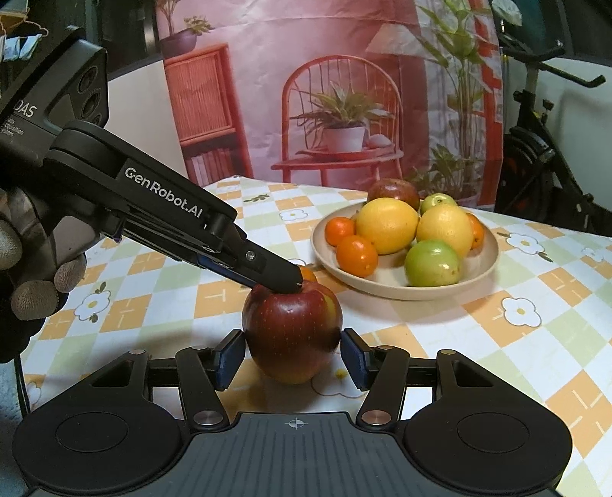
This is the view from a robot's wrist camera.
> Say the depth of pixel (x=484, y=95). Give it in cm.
The depth is 77.8 centimeters.
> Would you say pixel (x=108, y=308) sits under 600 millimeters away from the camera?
yes
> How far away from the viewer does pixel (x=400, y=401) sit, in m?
Its depth is about 0.063 meters.
